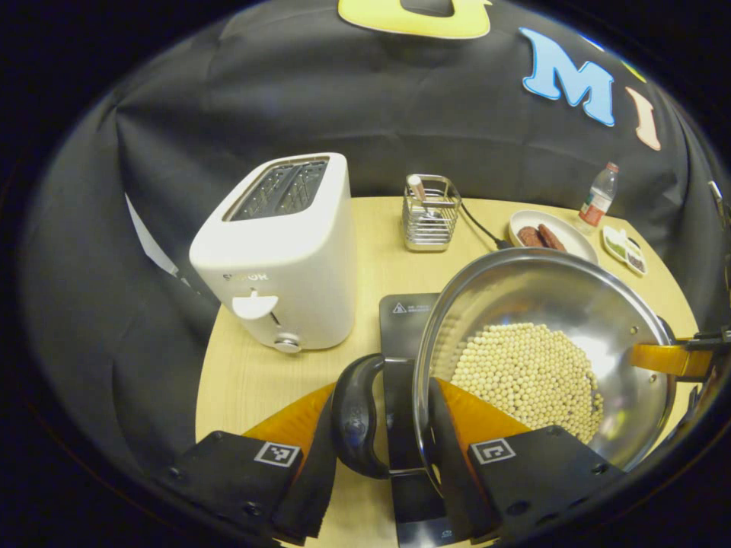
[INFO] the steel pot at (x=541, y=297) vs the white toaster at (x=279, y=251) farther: The steel pot
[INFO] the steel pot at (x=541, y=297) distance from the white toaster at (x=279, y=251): 26 cm
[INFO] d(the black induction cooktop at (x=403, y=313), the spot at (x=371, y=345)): 7 cm
